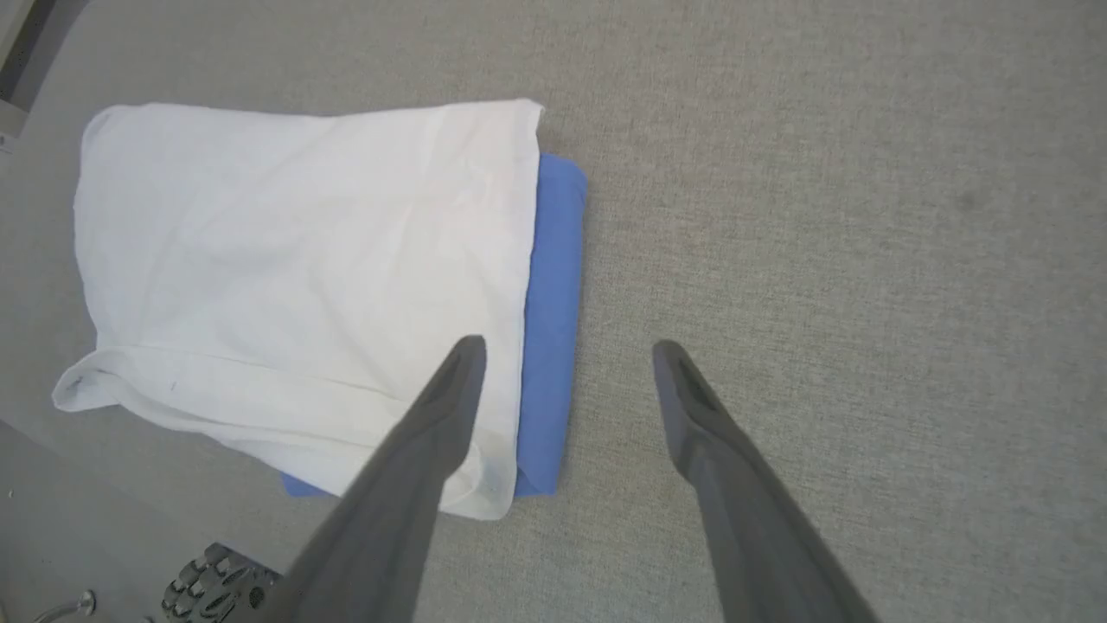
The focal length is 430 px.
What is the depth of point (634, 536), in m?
0.17
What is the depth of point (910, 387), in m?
0.15
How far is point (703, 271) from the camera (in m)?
0.18
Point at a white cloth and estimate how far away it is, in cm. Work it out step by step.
Location: (305, 243)
Opposite edges: (282, 470), (308, 117)
Apparent span = √((308 - 282)² + (470 - 117)²) = 354 px
Real span ≈ 18.9 cm
Depth = focal length × real span / apparent span = 430 × 18.9 / 354 = 23.0 cm
